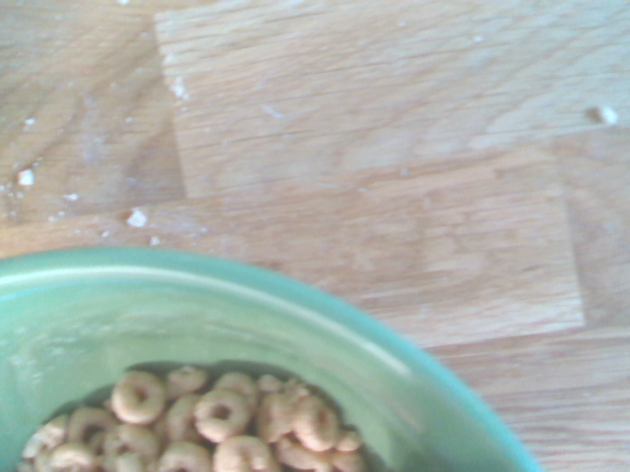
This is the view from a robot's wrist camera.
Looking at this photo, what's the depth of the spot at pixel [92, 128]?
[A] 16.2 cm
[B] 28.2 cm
A

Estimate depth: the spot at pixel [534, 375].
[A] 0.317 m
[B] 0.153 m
B

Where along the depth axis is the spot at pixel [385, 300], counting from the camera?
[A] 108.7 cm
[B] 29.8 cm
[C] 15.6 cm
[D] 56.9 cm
C

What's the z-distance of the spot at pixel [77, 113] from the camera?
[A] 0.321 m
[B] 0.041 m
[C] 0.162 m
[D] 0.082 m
C

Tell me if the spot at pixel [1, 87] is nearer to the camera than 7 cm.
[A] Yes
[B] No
B

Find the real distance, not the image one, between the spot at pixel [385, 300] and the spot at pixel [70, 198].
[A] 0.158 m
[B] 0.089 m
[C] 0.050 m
B

